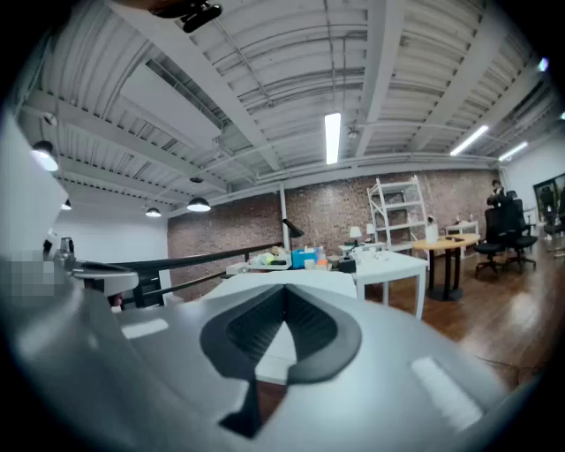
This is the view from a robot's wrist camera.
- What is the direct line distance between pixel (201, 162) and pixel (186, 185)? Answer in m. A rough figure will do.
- 1.6 metres
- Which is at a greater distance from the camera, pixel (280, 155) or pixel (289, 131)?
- pixel (280, 155)
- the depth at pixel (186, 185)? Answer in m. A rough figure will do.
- 3.8 metres
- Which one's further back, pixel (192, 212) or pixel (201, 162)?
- pixel (192, 212)
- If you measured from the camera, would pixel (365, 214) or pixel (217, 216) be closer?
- pixel (365, 214)
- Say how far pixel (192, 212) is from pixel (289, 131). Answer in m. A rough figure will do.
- 4.6 metres
